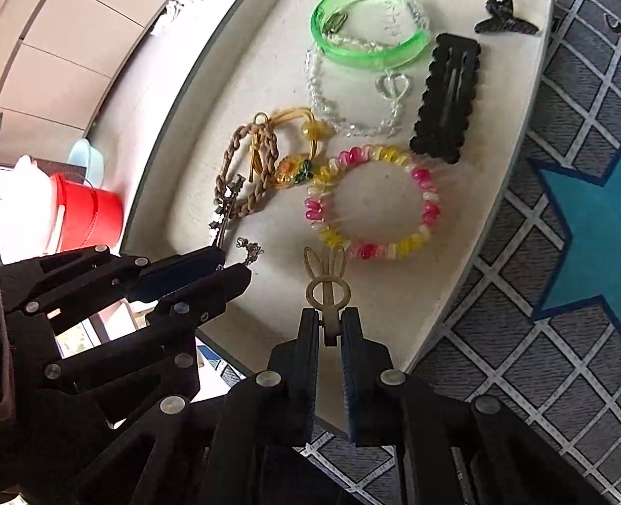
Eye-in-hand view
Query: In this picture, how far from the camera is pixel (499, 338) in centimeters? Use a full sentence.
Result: Pixel (499, 338) is at a depth of 14.0 cm.
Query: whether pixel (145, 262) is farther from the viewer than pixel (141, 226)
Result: nope
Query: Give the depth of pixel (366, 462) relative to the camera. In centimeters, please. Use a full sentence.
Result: Looking through the camera, pixel (366, 462) is about 16.6 cm away.
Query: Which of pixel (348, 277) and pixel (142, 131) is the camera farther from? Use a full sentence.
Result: Of pixel (348, 277) and pixel (142, 131), the one with the larger depth is pixel (142, 131).
